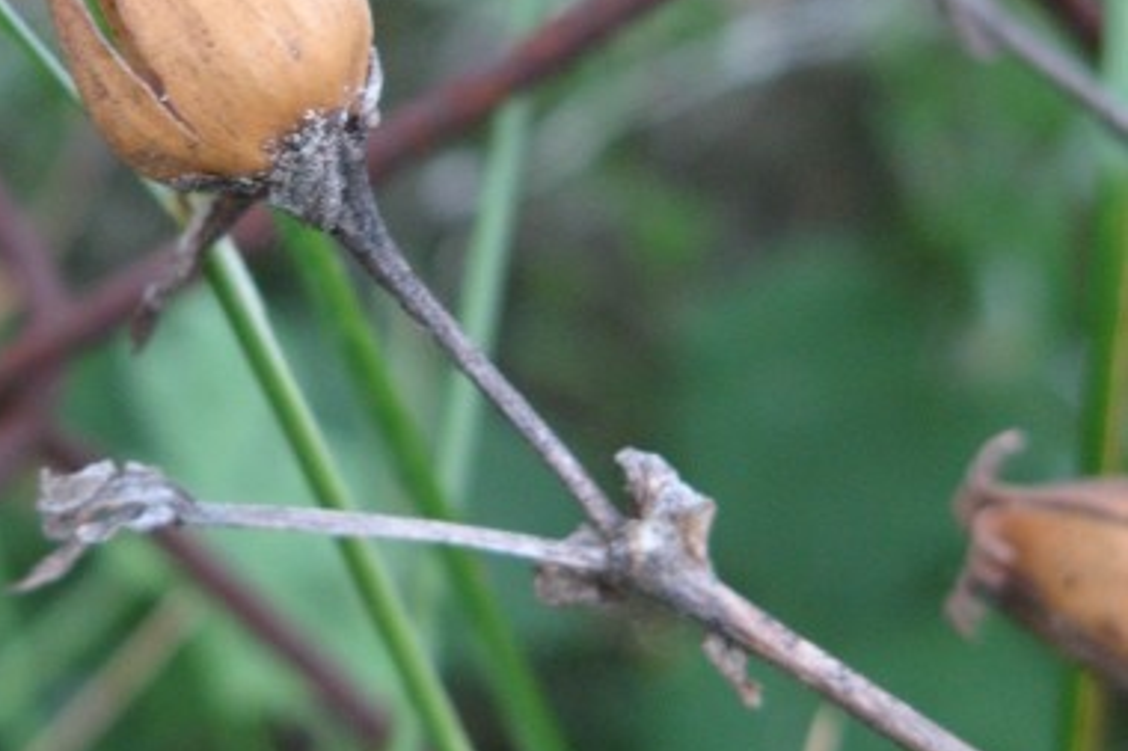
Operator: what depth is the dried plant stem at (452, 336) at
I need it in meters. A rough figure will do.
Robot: 0.09 m
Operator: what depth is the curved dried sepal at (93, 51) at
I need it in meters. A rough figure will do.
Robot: 0.09 m
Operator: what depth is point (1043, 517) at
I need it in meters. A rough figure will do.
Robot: 0.11 m
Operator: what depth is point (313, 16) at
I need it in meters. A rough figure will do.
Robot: 0.09 m
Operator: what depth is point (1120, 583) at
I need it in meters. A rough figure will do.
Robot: 0.11 m
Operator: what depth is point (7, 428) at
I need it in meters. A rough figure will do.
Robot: 0.16 m
